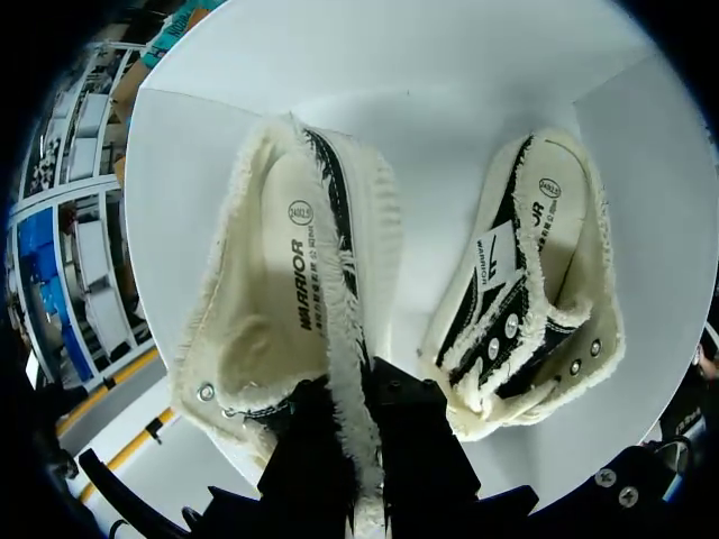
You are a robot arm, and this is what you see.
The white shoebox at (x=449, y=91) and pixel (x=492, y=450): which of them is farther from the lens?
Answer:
pixel (x=492, y=450)
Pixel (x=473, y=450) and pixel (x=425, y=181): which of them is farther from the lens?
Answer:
pixel (x=473, y=450)
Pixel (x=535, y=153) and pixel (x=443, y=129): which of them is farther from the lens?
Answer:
pixel (x=443, y=129)
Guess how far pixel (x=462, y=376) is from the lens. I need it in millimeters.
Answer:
136 millimeters
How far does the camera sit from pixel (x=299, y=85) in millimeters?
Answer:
134 millimeters
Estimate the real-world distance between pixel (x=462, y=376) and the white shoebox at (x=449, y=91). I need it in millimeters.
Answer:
208 millimeters
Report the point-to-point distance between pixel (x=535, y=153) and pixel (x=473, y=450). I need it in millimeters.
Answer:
296 millimeters
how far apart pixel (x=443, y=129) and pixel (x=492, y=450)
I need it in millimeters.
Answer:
328 millimeters
